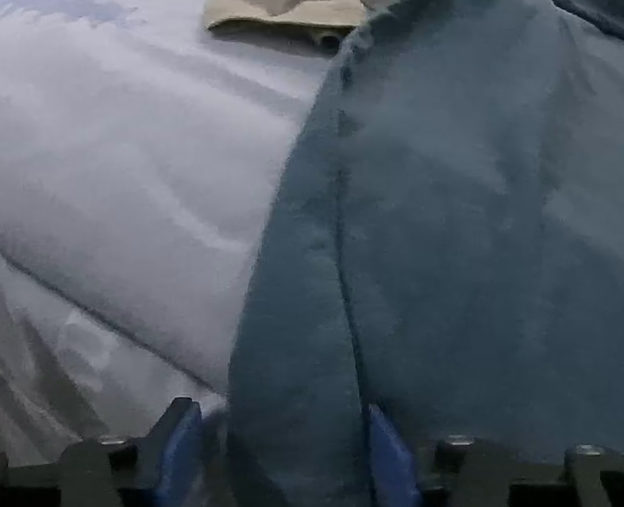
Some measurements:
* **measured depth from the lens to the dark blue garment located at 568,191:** 0.206 m.
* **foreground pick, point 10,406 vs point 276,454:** Point 276,454.
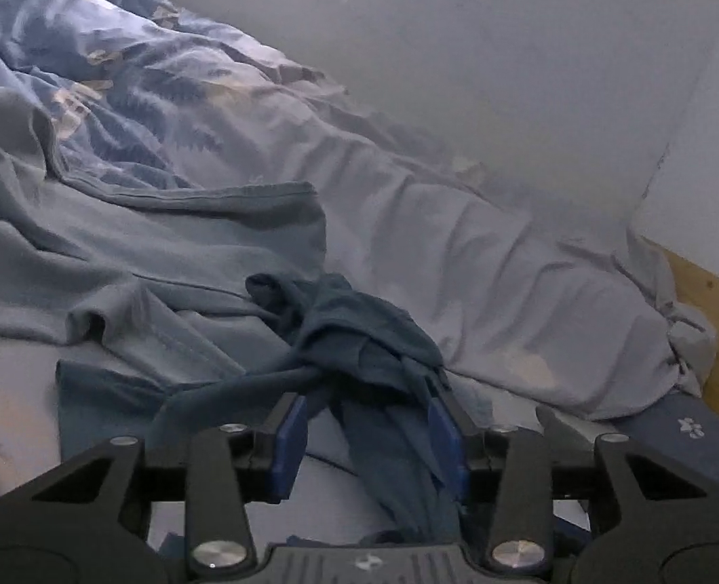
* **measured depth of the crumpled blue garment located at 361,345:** 0.372 m.
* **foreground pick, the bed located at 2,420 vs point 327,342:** The bed located at 2,420.
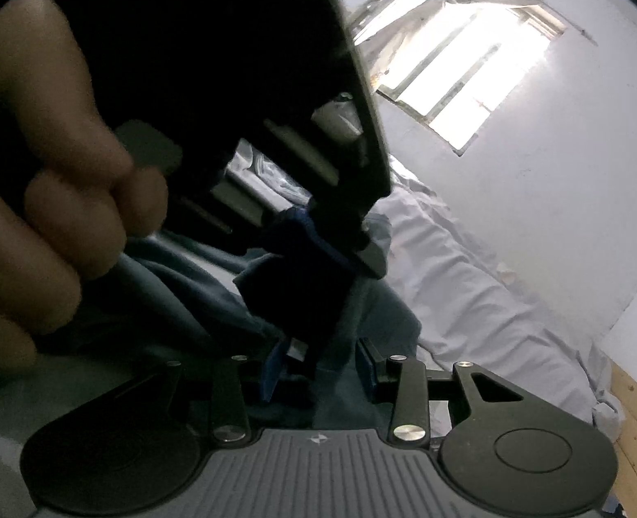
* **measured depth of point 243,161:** 0.582 m.
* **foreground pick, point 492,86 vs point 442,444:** Point 442,444.
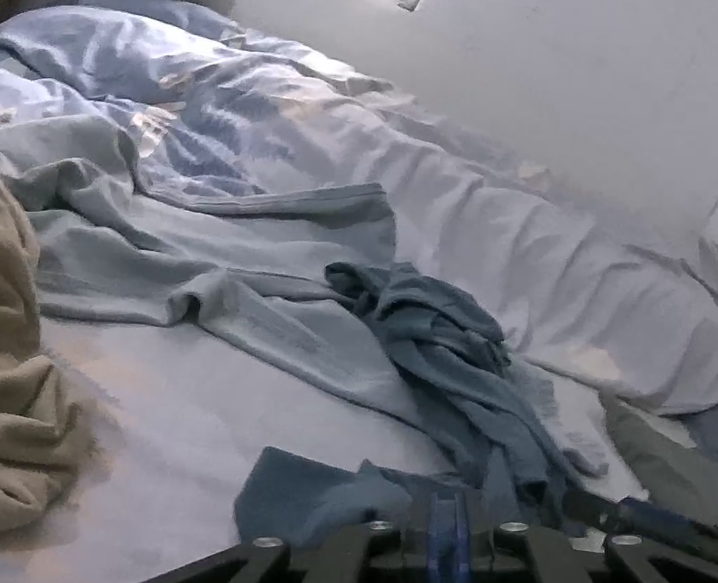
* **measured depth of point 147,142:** 0.697 m.
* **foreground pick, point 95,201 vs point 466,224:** Point 95,201.
